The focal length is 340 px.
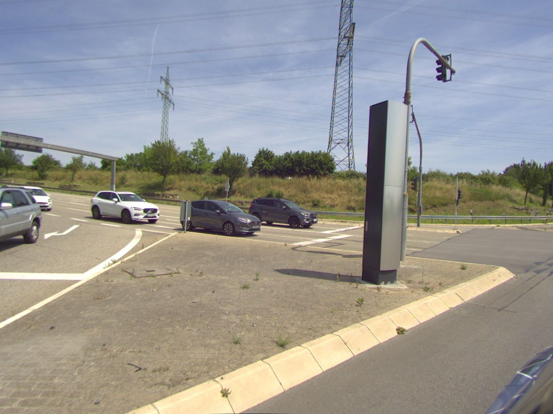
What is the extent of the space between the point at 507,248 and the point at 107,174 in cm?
6261

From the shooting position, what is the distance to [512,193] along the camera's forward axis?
46.7m

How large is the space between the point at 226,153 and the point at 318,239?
33902 millimetres

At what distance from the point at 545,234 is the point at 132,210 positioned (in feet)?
76.8

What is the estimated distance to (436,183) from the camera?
4251cm

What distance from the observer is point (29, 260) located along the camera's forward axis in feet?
25.0

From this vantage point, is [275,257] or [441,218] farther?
[441,218]

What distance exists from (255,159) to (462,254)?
40.8 metres

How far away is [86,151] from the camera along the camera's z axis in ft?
164

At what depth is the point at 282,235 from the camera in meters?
15.2

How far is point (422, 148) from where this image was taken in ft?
73.9

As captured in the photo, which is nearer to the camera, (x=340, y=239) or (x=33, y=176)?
(x=340, y=239)

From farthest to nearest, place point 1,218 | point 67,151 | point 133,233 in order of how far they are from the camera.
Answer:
point 67,151 > point 133,233 > point 1,218

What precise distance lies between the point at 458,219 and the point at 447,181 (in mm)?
11129

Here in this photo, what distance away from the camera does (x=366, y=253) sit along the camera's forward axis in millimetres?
6101

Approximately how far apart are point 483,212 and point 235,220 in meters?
34.1

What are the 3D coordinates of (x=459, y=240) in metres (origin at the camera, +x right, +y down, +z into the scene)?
(8.10, 1.44, 15.94)

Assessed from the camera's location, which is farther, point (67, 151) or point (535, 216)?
point (67, 151)

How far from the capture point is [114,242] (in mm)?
11036

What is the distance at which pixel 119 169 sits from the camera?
61885 millimetres

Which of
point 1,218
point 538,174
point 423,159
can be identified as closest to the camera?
point 1,218

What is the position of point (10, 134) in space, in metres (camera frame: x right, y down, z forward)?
(-34.51, -9.03, 41.99)

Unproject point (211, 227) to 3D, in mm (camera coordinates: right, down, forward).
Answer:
(-2863, 878, 14839)
